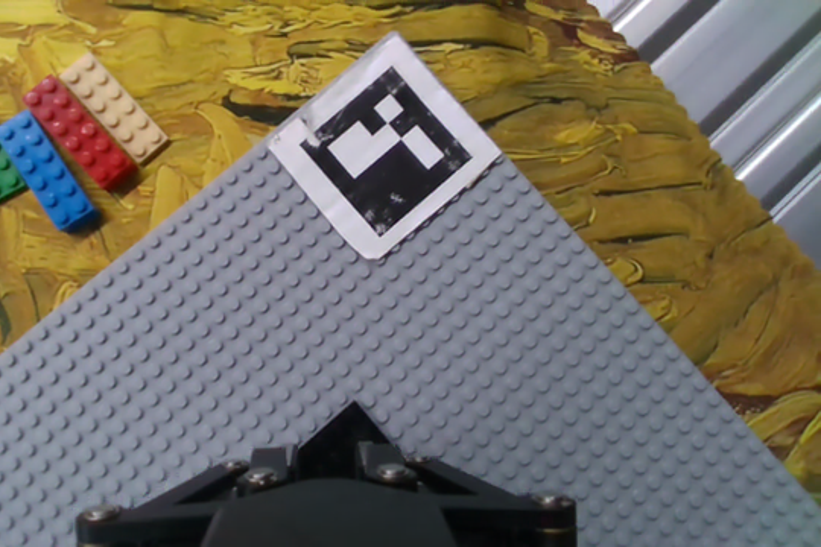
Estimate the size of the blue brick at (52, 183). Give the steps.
Physical size: about 5.1 cm
Edges: (9, 120), (82, 226)
Size in pixels = sqrt((82 - 9)^2 + (226 - 120)^2) = 129 px
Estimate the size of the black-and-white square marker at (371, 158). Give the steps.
Physical size: about 7.1 cm
Edges: (317, 205), (448, 93)
Size in pixels = sqrt((448 - 317)^2 + (205 - 93)^2) = 172 px
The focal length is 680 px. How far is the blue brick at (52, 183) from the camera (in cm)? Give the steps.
Depth = focal length * physical size / size in pixels = 680 * 5.1 / 129 = 26.9 cm
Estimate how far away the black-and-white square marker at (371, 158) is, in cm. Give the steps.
Depth = focal length * physical size / size in pixels = 680 * 7.1 / 172 = 28.1 cm
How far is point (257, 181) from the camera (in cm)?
27.9
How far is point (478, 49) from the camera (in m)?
0.284
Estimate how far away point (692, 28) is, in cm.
29.0
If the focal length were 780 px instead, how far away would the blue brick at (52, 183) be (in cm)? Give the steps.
Depth = focal length * physical size / size in pixels = 780 * 5.1 / 129 = 30.8 cm
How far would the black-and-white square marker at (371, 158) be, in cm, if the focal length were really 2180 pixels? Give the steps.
Depth = focal length * physical size / size in pixels = 2180 * 7.1 / 172 = 90.0 cm
